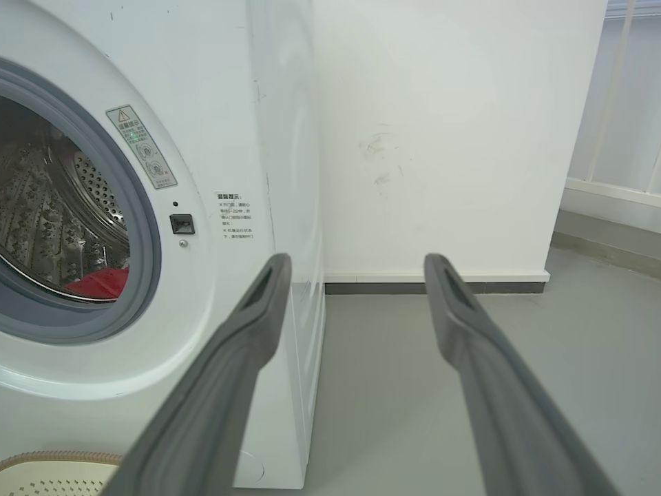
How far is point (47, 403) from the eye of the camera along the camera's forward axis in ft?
1.609

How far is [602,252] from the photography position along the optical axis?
4.070ft

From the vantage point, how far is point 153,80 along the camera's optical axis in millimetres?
294

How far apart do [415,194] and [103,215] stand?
78.0 cm

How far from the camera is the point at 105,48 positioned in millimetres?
285

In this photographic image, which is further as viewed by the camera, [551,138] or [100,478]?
[551,138]

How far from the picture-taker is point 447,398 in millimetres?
724

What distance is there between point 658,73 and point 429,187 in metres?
1.038

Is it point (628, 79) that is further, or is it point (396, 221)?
point (628, 79)

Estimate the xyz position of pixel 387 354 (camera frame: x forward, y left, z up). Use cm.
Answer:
(85.7, -14.4, -26.9)

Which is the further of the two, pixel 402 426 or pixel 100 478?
pixel 402 426

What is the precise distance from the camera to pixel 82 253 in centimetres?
72.8

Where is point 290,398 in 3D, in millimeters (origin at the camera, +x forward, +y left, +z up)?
(458, 53, -200)

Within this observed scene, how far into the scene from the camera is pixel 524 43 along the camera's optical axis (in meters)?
0.784

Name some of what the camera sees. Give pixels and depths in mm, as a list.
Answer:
- scuffed white wall (438, 138): 892 mm

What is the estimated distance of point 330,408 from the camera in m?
0.724

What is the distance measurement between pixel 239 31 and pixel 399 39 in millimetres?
673
